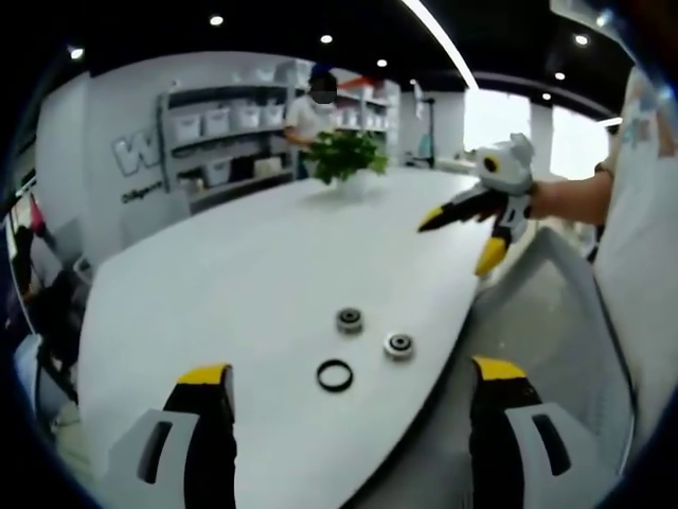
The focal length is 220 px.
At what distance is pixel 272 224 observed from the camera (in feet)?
2.406

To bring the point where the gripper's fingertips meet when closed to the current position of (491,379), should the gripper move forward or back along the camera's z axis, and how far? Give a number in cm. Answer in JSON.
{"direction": "back", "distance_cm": 3.8}

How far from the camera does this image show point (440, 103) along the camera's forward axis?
3.919 meters

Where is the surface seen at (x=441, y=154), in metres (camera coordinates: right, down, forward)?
(2.161, -2.441, 4.424)

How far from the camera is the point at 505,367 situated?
0.081 m

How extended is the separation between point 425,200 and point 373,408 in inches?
34.73

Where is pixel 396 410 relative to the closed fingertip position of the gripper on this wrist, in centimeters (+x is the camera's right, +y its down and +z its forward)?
(5.3, 11.2, 9.6)

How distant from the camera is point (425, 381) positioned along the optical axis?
24.1 centimetres

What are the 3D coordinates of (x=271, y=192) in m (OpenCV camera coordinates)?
(-0.424, -0.387, 1.183)

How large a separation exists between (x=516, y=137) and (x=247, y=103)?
3.045 meters

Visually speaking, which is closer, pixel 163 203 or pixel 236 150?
pixel 163 203

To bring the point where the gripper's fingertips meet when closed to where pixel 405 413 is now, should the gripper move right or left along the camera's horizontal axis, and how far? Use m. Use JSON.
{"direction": "right", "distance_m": 0.063}

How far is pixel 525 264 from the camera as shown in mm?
255

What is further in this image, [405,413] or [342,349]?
[342,349]

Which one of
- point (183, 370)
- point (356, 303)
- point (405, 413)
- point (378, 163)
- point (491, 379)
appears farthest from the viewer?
point (378, 163)

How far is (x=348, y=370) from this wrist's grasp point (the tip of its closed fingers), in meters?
0.171

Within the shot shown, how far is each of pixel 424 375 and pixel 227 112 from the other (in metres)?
2.451

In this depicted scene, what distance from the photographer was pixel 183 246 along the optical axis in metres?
0.627

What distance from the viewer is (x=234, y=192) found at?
8.055 ft

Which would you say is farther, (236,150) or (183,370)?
(236,150)

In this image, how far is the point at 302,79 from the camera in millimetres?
2046

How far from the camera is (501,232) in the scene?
0.212m

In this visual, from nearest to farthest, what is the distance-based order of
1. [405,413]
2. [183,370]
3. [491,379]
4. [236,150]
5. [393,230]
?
[491,379]
[405,413]
[183,370]
[393,230]
[236,150]

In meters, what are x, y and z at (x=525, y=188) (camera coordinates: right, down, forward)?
(0.235, -0.096, 0.215)

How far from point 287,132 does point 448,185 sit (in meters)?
1.263

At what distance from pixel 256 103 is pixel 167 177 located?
1470 mm

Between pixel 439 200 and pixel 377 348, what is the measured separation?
82.5 centimetres
